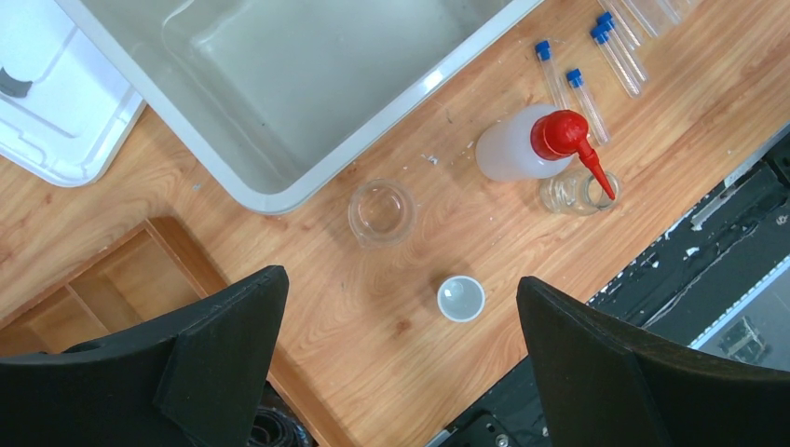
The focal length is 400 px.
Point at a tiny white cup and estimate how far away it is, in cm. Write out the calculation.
Position in the image: (461, 298)
Endpoints: (437, 299), (485, 299)
Apparent size = 485 - 437 = 48 px
Actual size ≈ 4.6 cm
Depth = focal length × actual size / apparent size = 400 × 4.6 / 48 = 38.3 cm
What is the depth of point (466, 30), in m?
0.40
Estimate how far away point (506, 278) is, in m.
0.42
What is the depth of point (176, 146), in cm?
38.4
